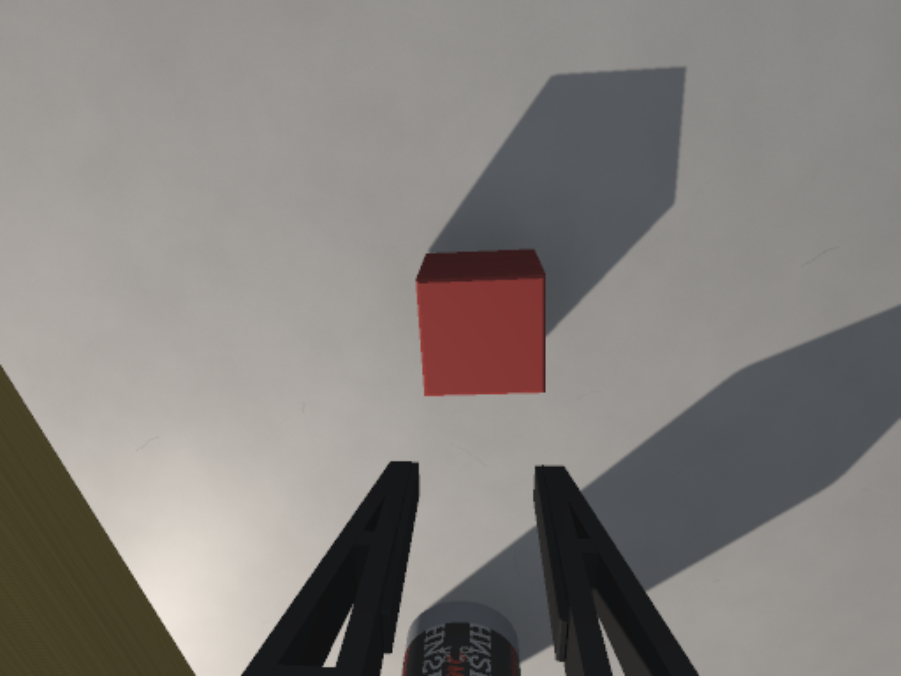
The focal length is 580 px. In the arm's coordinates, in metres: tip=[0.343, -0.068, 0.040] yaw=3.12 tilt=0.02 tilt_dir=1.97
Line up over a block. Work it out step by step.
Block: at (483, 323)
Where the gripper would land: (476, 314)
Error right in the image ≈ 0.002 m
Error up in the image ≈ -0.004 m
Image right, in the arm's axes = (cos(yaw), sin(yaw)) = (cos(3.12), sin(3.12)) = (-1.000, 0.022)
Image up, in the arm's axes = (-sin(yaw), cos(yaw)) = (-0.022, -1.000)
Move = error right × image right + error up × image up = 0.002 × (-1.000, 0.022) + (-0.004) × (-0.022, -1.000) = (-0.002, 0.004) m
Goal = tip + move = (0.343, -0.068) + (-0.002, 0.004) = (0.341, -0.064) m
Length of the move = √((-0.002)² + 0.004²) = 0.004 m
Lined up already (within 0.02 m)? 0.004 < 0.02, so yes
